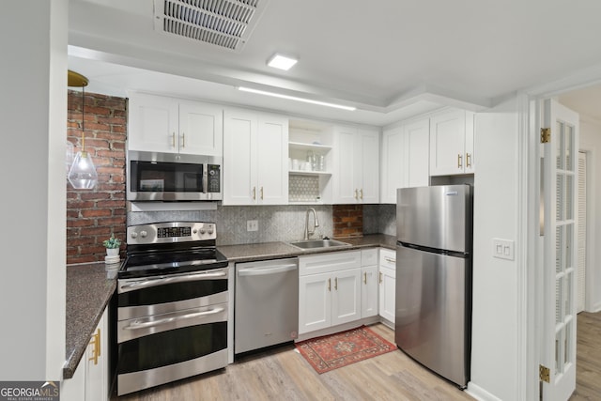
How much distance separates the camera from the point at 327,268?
279 centimetres

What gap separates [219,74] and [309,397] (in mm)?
2247

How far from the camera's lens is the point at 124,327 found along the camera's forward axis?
193cm

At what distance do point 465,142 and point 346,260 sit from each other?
1.57m

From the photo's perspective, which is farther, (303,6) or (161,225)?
(161,225)

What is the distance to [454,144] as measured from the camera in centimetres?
252

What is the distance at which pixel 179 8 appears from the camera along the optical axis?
1116mm

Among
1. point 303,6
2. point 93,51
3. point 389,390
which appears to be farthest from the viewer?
point 389,390

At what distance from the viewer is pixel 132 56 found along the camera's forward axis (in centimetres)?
138

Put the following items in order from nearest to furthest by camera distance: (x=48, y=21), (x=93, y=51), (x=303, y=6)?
(x=48, y=21), (x=303, y=6), (x=93, y=51)

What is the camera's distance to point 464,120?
2430mm

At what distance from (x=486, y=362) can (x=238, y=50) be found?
263 centimetres

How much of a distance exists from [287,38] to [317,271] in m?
2.06

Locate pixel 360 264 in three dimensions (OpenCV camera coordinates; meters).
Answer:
(0.64, 0.69, 2.99)

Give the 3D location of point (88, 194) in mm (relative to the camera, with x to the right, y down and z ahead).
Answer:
(-1760, -47, 2297)

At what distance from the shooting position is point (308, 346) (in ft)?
8.75

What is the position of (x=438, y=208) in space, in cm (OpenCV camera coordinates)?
(111, 6, 223)

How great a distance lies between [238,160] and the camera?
2.65m

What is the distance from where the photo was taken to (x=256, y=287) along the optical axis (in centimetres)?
242

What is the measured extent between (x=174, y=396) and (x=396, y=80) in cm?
268

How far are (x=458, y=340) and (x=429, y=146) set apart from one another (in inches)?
68.9

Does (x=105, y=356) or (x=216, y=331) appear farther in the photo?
(x=216, y=331)

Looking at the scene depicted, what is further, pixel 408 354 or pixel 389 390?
pixel 408 354
